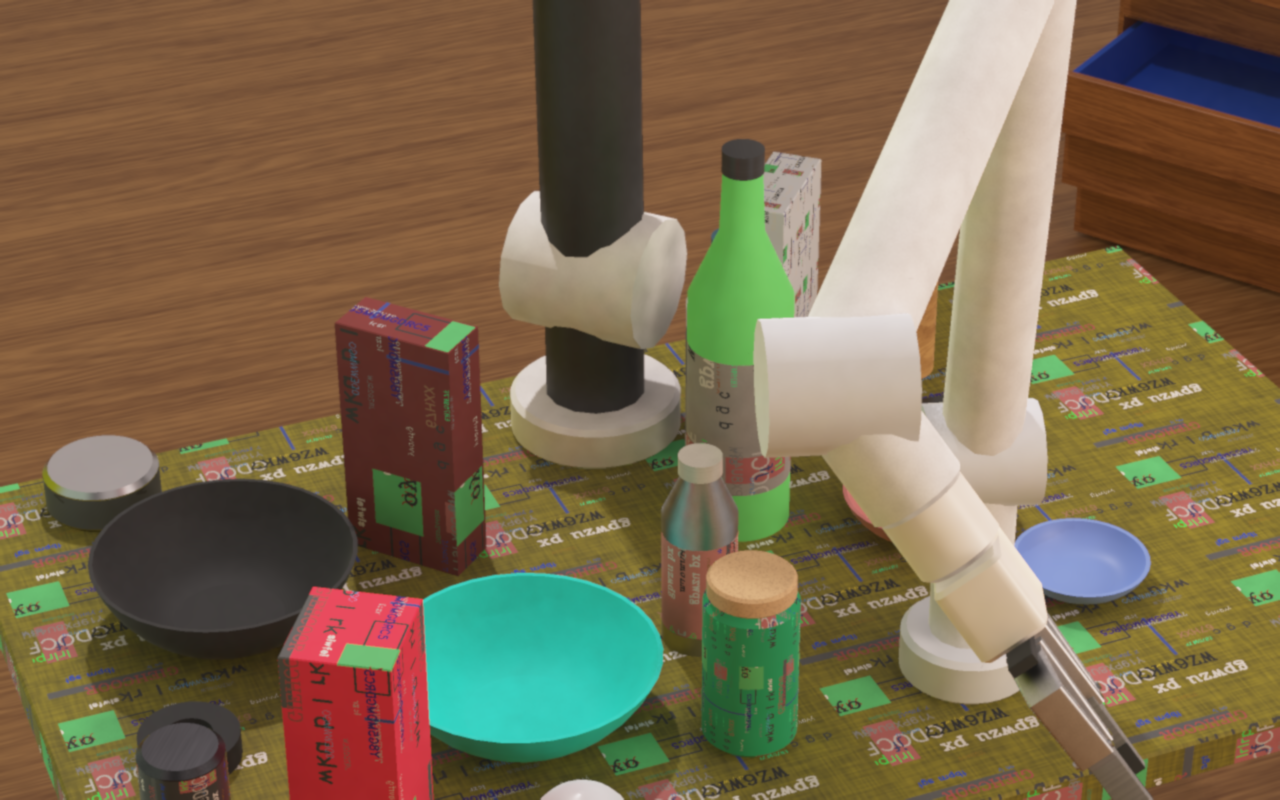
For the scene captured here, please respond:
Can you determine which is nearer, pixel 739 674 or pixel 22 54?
pixel 739 674

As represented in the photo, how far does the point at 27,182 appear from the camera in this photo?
3.974 metres

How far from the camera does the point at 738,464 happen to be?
2125 millimetres

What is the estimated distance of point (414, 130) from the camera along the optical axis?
4.100 m

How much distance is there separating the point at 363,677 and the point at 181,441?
5.659 feet

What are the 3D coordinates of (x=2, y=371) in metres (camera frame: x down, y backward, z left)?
(-0.034, -3.561, 0.765)

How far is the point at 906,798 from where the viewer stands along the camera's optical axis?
1913 millimetres

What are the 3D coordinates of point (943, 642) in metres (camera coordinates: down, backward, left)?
(0.163, -1.996, -0.204)

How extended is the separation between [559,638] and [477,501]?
142 millimetres

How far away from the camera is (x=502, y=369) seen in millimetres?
3559

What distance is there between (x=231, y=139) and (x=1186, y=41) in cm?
129.7

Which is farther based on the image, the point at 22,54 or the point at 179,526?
the point at 22,54

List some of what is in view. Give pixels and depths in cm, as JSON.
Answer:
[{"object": "bowl", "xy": [534, 664], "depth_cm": 202.6}]

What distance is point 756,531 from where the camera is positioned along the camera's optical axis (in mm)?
2158

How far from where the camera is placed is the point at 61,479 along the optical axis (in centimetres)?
217.1

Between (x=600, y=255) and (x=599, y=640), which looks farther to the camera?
(x=600, y=255)

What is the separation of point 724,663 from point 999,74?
1.618 ft

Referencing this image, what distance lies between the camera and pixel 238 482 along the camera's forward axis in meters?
2.126
